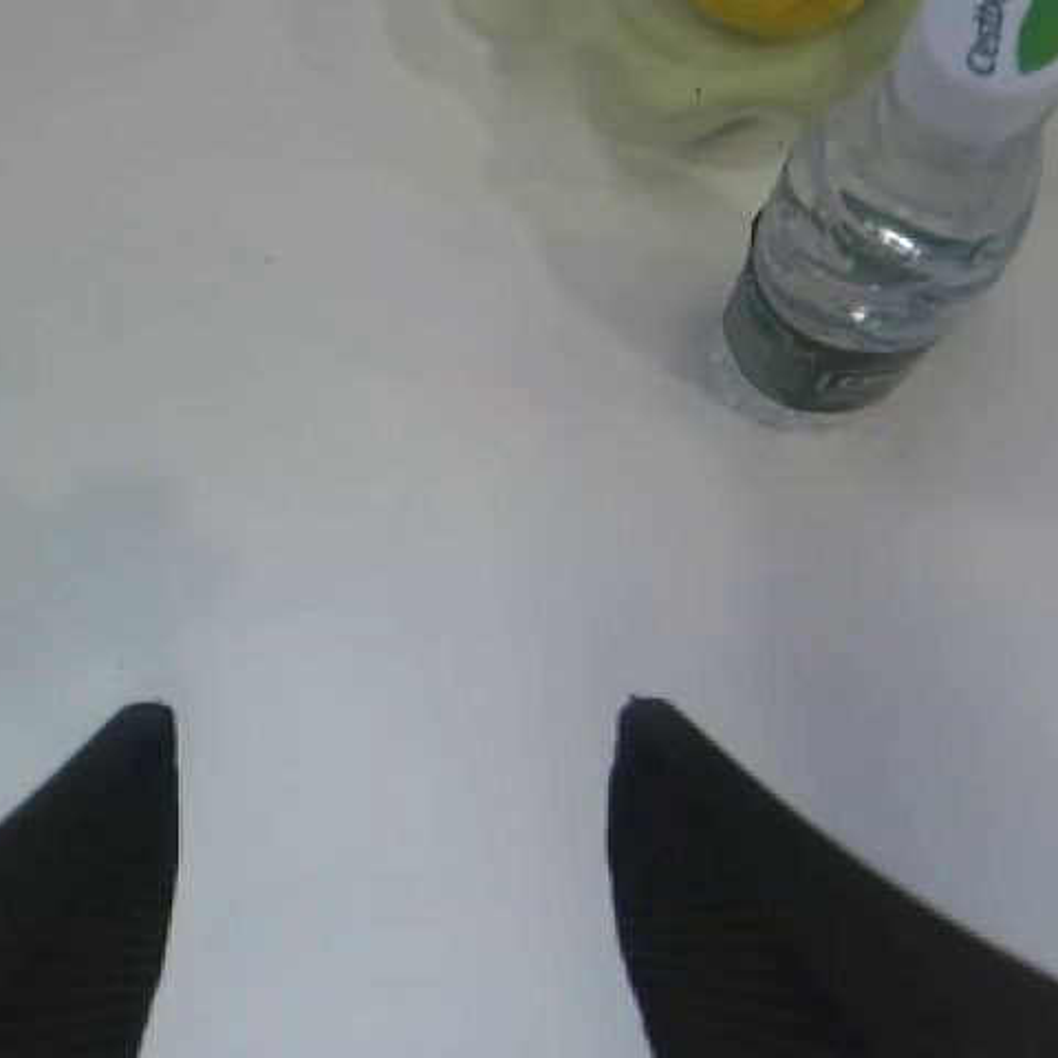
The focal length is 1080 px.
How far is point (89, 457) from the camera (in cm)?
41.8
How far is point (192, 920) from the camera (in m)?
0.37
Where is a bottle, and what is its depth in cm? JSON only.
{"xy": [895, 214], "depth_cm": 24.8}
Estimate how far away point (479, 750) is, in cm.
36.5
